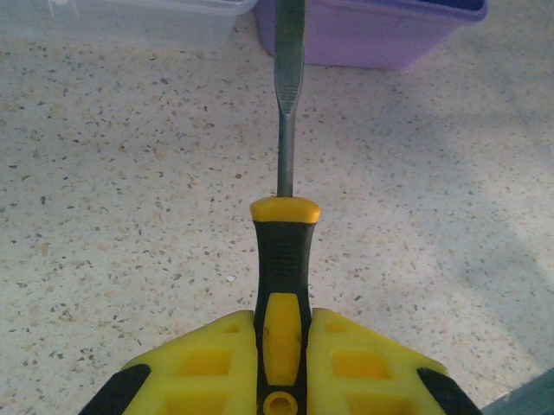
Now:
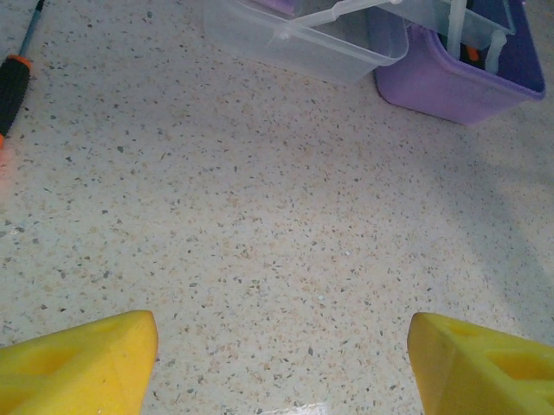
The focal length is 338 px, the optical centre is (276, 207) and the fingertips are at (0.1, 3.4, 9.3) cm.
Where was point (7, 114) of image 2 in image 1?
out of view
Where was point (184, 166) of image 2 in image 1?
out of view
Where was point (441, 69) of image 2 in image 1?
[322, 4]
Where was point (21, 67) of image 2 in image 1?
out of view
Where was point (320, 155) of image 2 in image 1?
[180, 153]
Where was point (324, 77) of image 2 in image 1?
[179, 45]
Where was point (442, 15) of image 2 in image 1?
out of view
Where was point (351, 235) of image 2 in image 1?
[234, 253]
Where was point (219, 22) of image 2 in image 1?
out of view
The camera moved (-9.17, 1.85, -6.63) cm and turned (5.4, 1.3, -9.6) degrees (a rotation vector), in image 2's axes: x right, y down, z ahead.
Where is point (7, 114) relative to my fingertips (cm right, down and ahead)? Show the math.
Match in image 1: out of view, so can't triangulate
Depth ≈ 17.2 cm
Right of the camera ≈ -13.9 cm
Down from the camera ≈ -4.8 cm
From the fingertips = (right, down, depth) − fingertips = (-13.9, -4.8, 17.2) − (0.1, 3.4, 9.3) = (-14.0, -8.2, 7.9) cm
Would the fingertips close on that exact spot? no
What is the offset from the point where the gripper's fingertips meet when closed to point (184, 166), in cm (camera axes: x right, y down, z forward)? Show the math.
Match in image 1: out of view, so can't triangulate
Depth ≈ 21.6 cm
Right of the camera = (x − centre x) × depth ÷ focal length = (184 − 276) × 21.6 ÷ 338 = -5.9 cm
Down from the camera = (y − centre y) × depth ÷ focal length = (166 − 207) × 21.6 ÷ 338 = -2.6 cm
From the fingertips = (right, down, depth) − fingertips = (-5.9, -2.6, 21.6) − (0.1, 3.4, 9.3) = (-6.0, -6.0, 12.3) cm
Would the fingertips close on that exact spot? no
